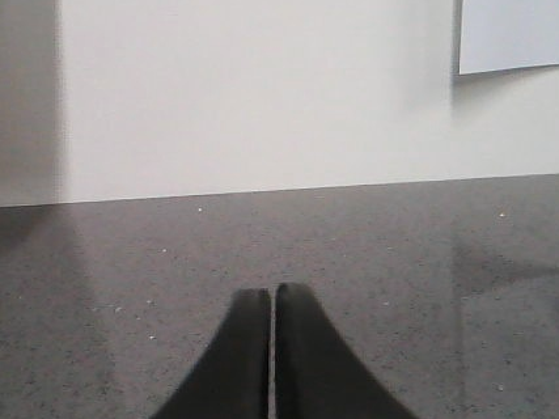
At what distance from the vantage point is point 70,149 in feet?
2.362

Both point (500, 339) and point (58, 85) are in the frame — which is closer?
point (500, 339)

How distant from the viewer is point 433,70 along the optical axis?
0.683 meters

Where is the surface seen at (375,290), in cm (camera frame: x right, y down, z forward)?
(6.7, 5.6, 45.8)

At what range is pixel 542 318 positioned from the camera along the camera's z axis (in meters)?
0.403

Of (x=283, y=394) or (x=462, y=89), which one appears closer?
(x=283, y=394)

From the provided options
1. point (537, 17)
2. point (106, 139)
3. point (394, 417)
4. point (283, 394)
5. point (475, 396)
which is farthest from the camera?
point (106, 139)

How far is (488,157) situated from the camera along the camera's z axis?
0.711 meters

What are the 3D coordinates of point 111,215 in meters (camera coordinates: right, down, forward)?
(-0.176, 0.006, 0.677)

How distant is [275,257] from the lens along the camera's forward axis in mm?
529

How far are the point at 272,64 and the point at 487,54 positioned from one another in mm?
225

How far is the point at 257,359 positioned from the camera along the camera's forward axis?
91 millimetres

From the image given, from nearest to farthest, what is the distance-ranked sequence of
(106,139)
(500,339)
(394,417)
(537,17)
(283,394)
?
(394,417) < (283,394) < (500,339) < (537,17) < (106,139)

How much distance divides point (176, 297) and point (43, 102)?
0.348 meters

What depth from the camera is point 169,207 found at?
68.8 centimetres

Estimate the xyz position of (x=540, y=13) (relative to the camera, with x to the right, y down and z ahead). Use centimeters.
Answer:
(26.7, -20.1, 65.8)

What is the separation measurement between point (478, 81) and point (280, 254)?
0.313m

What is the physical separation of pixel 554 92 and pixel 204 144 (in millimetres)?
380

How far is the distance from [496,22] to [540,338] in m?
0.393

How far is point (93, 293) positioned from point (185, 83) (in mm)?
292

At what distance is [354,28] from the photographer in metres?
0.673

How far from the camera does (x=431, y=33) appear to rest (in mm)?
672

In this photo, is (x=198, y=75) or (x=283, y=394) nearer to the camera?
(x=283, y=394)
